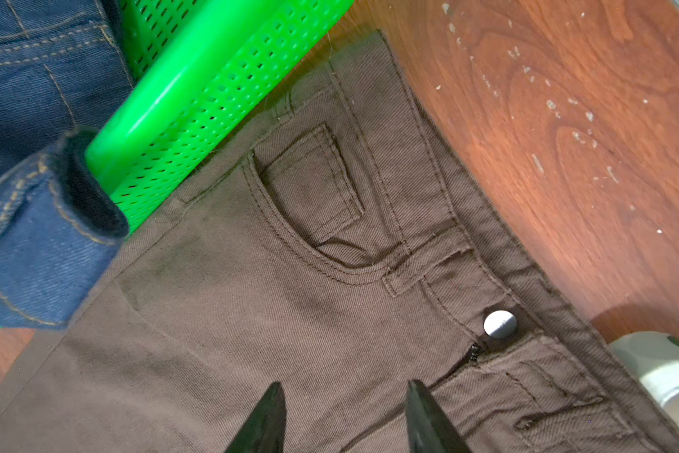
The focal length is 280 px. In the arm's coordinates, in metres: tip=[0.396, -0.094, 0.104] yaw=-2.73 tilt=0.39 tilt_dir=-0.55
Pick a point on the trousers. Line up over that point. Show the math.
Trousers: at (322, 267)
Going straight down, the gripper lands at: (385, 307)
Gap right in the image ≈ -0.041 m
Gap up in the image ≈ 0.022 m
Image right, in the arm's axes = (cos(yaw), sin(yaw)) = (cos(-2.73), sin(-2.73)) = (-0.916, -0.400)
Image up, in the arm's axes = (-sin(yaw), cos(yaw)) = (0.400, -0.916)
Move = gap right * image right + gap up * image up = -0.041 * (-0.916, -0.400) + 0.022 * (0.400, -0.916) = (0.046, -0.004) m
Goal = tip + move = (0.396, -0.094) + (0.046, -0.004) = (0.442, -0.098) m
Length of the move = sqrt(0.046^2 + (-0.004)^2) = 0.046 m
Lined up already (within 0.02 m)? 0.046 >= 0.02, so no
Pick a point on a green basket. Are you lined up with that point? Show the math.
Green basket: at (235, 43)
Going straight down, the gripper lands at: (385, 307)
Gap right in the image ≈ -0.052 m
Gap up in the image ≈ 0.120 m
Image right, in the arm's axes = (cos(yaw), sin(yaw)) = (cos(-2.73), sin(-2.73)) = (-0.916, -0.400)
Image up, in the arm's axes = (-sin(yaw), cos(yaw)) = (0.400, -0.916)
Move = gap right * image right + gap up * image up = -0.052 * (-0.916, -0.400) + 0.120 * (0.400, -0.916) = (0.096, -0.089) m
Goal = tip + move = (0.396, -0.094) + (0.096, -0.089) = (0.492, -0.183) m
Length of the move = sqrt(0.096^2 + (-0.089)^2) = 0.131 m
Lined up (within 0.02 m)? 0.131 >= 0.02, so no
